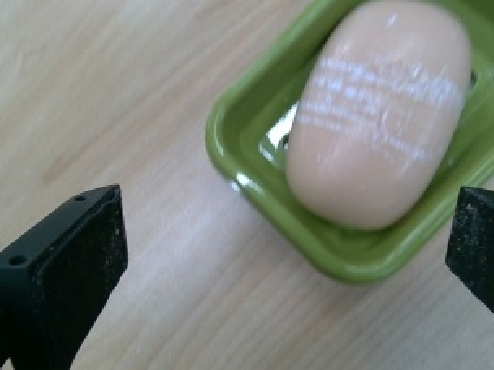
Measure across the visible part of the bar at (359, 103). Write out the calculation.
Physical size ≈ 5.5 cm
Edges: (308, 83), (450, 140)
Size in the image = √((450 − 308)² + (140 − 83)²) = 153 px
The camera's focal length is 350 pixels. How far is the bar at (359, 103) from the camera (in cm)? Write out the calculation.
Depth = focal length × physical size ÷ size in the image = 350 × 5.5 ÷ 153 = 12.6 cm
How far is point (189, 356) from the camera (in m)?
0.166
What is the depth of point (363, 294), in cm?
15.6
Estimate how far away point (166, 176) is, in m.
0.176
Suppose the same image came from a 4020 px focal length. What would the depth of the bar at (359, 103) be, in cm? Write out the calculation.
Depth = focal length × physical size ÷ size in the image = 4020 × 5.5 ÷ 153 = 144.5 cm
